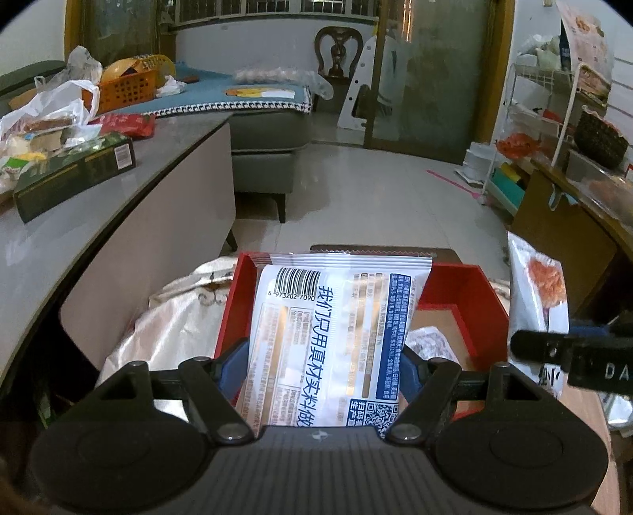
the point at x=247, y=31 camera range: 206 centimetres.
the point at x=416, y=133 depth value: 166 centimetres.
measured depth of the point at x=364, y=217: 106 centimetres.
the point at x=323, y=401 camera distance: 13 centimetres.
depth of the point at x=190, y=83: 120 centimetres.
less depth (the point at x=277, y=176 vs the point at x=263, y=115): The point at x=263, y=115.
